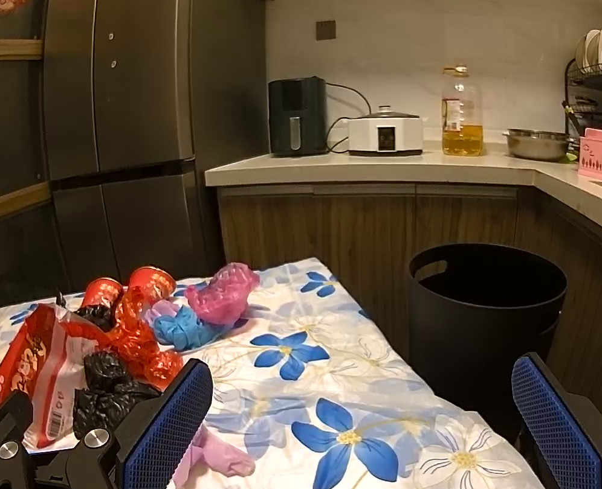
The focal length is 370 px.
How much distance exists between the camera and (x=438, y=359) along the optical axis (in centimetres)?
41.1

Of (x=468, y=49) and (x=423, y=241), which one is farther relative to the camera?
(x=468, y=49)

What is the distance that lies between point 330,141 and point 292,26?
57.0 centimetres

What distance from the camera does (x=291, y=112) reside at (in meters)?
1.296

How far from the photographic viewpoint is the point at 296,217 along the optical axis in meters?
1.096

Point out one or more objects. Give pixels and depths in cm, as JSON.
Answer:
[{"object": "round black bin", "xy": [488, 309], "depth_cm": 34.8}]

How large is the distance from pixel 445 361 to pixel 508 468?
0.177 metres

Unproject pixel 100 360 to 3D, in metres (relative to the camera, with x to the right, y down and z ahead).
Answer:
(-0.205, 0.111, 0.315)

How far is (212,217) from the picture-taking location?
1.174 metres

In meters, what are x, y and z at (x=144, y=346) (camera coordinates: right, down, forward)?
(-0.181, 0.111, 0.381)

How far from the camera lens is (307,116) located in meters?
1.302

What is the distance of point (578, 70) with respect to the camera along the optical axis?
3.399 feet

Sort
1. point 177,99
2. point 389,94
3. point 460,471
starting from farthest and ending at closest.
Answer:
point 389,94 > point 177,99 > point 460,471

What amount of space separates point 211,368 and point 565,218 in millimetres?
789

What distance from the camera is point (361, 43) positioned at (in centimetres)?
136.9

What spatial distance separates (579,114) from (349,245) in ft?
3.649

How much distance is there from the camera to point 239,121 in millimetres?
1314

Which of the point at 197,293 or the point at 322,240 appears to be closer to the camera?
the point at 197,293
